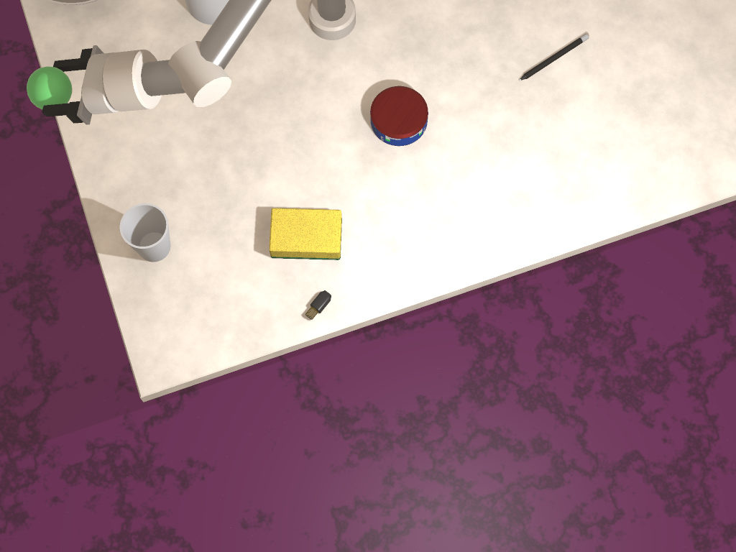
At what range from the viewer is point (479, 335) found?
259.7 cm

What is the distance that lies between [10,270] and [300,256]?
41.62 inches

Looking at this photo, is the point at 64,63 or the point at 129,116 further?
the point at 129,116

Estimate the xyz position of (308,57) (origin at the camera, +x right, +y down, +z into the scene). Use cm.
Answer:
(-9.0, -33.1, 192.8)

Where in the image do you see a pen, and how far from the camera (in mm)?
(555,57), 1915 mm

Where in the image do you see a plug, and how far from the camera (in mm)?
(318,304), 1788 mm

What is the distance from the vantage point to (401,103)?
73.36 inches

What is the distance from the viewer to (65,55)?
6.339 ft

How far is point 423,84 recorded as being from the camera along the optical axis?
1912 millimetres

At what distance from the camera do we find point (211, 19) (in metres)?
1.932

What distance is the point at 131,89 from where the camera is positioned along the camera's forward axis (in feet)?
5.099

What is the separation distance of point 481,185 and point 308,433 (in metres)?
0.859

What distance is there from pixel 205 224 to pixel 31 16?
0.443 meters

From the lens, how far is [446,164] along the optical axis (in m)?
1.870

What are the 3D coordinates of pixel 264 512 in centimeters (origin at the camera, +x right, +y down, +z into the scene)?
(-20.2, 46.3, 248.6)

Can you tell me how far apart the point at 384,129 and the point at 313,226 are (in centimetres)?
18.1

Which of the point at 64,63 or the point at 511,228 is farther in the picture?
the point at 511,228

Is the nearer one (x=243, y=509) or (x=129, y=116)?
(x=129, y=116)

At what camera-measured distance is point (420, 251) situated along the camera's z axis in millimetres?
1827
